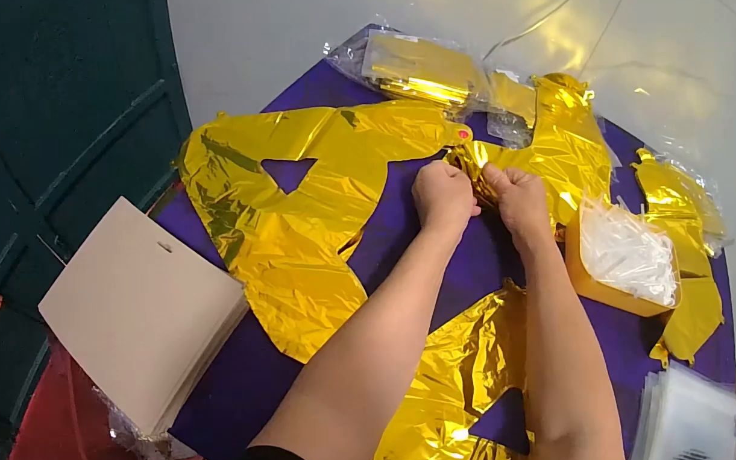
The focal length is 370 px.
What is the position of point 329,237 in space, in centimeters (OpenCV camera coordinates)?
(-4.3, 0.9, 41.8)

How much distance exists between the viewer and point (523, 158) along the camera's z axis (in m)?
0.518

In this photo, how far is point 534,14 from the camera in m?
0.553

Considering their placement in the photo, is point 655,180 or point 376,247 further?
point 655,180

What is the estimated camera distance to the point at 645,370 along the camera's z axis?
36.9cm

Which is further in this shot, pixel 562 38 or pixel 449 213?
pixel 562 38

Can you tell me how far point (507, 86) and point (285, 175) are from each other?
43.1cm

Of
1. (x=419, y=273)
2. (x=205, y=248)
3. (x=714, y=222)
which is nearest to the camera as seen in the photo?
(x=419, y=273)

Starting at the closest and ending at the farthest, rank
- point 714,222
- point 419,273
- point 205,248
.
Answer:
point 419,273
point 205,248
point 714,222

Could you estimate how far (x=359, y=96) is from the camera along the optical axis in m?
0.573

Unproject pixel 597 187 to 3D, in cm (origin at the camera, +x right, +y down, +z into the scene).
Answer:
(36.7, -6.9, 51.0)

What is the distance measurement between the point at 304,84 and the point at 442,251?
384 millimetres

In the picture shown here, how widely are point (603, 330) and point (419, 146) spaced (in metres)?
0.369

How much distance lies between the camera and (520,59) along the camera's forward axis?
65.5cm

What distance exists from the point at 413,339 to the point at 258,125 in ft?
1.215

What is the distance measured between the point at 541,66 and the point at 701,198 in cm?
44.5

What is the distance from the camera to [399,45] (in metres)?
0.644

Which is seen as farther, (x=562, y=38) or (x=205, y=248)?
(x=562, y=38)

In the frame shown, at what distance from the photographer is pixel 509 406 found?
1.118 ft

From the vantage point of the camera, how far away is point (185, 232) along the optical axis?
16.32 inches

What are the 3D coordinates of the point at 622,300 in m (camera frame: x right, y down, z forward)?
(0.308, 0.088, 0.369)

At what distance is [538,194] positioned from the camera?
0.408 metres

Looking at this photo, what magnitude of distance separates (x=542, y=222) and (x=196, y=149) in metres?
0.458
